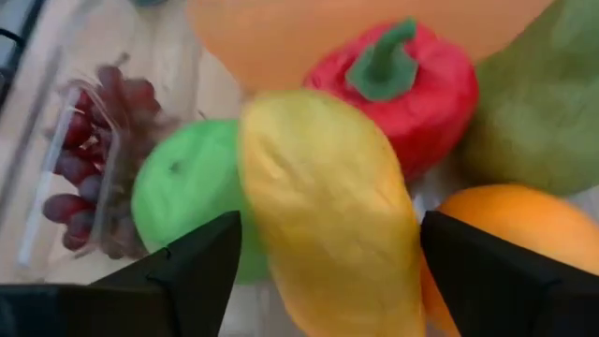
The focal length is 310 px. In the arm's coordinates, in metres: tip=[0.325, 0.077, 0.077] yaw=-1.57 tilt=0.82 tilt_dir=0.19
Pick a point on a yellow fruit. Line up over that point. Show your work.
Yellow fruit: at (327, 206)
Where the gripper would land: (330, 221)
Gap right in the picture ≈ 0.001 m
Gap up in the picture ≈ -0.001 m
Picture right, in the arm's axes = (cos(yaw), sin(yaw)) = (cos(-1.57), sin(-1.57)) = (0.001, -1.000)
Picture up, in the arm's axes = (-sin(yaw), cos(yaw)) = (1.000, 0.001)
Move = gap right × picture right + gap up × picture up = 0.001 × (0.001, -1.000) + (-0.001) × (1.000, 0.001) = (-0.001, -0.001) m
Target = tip + move = (0.325, 0.077) + (-0.001, -0.001) = (0.324, 0.076) m
Length of the move = √((-0.001)² + (-0.001)²) = 0.001 m
Lined up before moving (within 0.02 m)? 0.001 < 0.02, so yes
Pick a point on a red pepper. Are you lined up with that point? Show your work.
Red pepper: at (402, 80)
Where the gripper would land: (330, 221)
Gap right in the picture ≈ 0.034 m
Gap up in the picture ≈ 0.065 m
Picture right, in the arm's axes = (cos(yaw), sin(yaw)) = (cos(-1.57), sin(-1.57)) = (0.001, -1.000)
Picture up, in the arm's axes = (-sin(yaw), cos(yaw)) = (1.000, 0.001)
Move = gap right × picture right + gap up × picture up = 0.034 × (0.001, -1.000) + 0.065 × (1.000, 0.001) = (0.065, -0.034) m
Target = tip + move = (0.325, 0.077) + (0.065, -0.034) = (0.390, 0.043) m
Length of the move = √(0.065² + (-0.034)²) = 0.073 m
Lined up (within 0.02 m)? 0.073 ≥ 0.02, so no
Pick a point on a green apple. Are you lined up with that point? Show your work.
Green apple: at (187, 196)
Where the gripper would land: (330, 221)
Gap right in the picture ≈ -0.051 m
Gap up in the picture ≈ 0.009 m
Picture right, in the arm's axes = (cos(yaw), sin(yaw)) = (cos(-1.57), sin(-1.57)) = (0.001, -1.000)
Picture up, in the arm's axes = (-sin(yaw), cos(yaw)) = (1.000, 0.001)
Move = gap right × picture right + gap up × picture up = -0.051 × (0.001, -1.000) + 0.009 × (1.000, 0.001) = (0.009, 0.051) m
Target = tip + move = (0.325, 0.077) + (0.009, 0.051) = (0.334, 0.128) m
Length of the move = √(0.009² + 0.051²) = 0.052 m
Lined up (within 0.02 m)? 0.052 ≥ 0.02, so no
